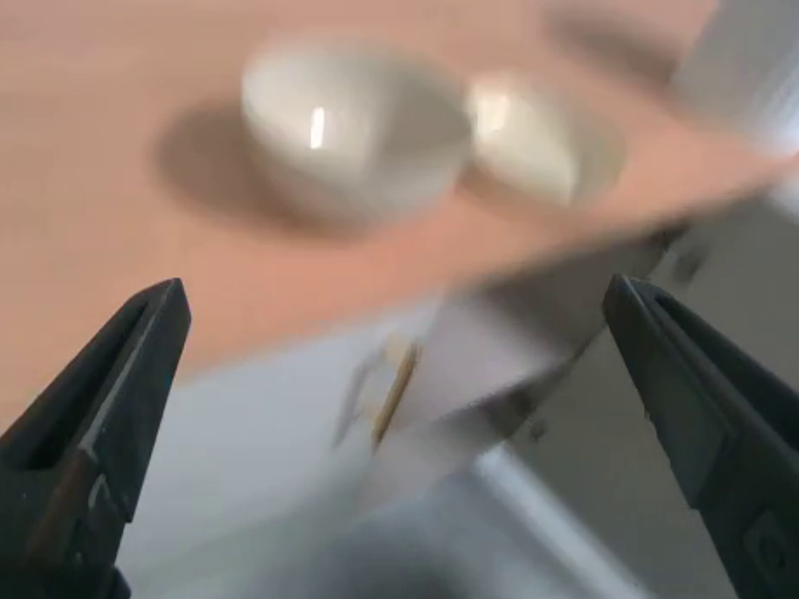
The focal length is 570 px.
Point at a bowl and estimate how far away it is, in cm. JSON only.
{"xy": [356, 122], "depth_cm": 40.6}
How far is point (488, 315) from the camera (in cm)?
84.0
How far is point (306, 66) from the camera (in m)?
0.366
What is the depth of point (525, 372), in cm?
79.1
